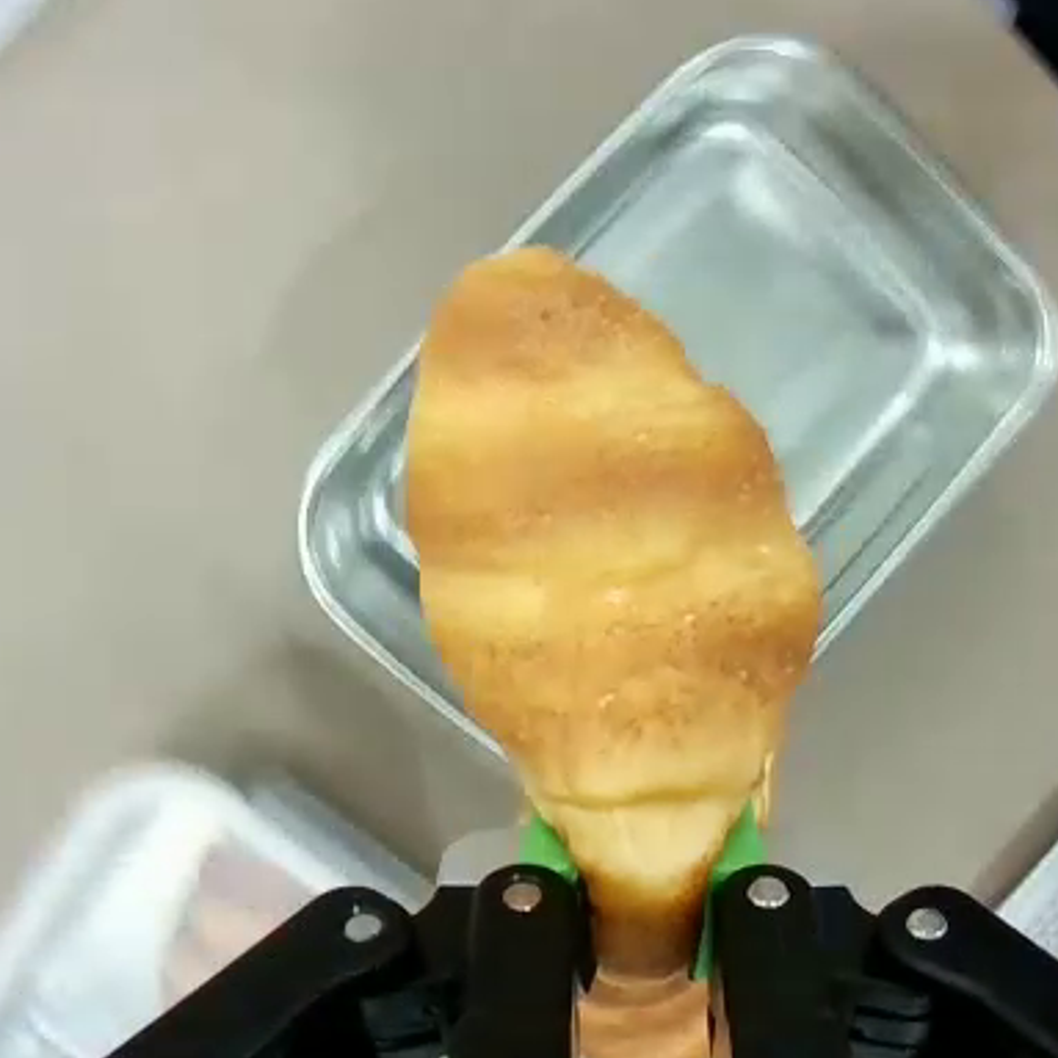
estimated width of the bread near (x=606, y=548): 4.4 cm
the bread near (x=606, y=548) long side: 7.1 cm
camera range to the bread near (x=606, y=548): 10.8 cm
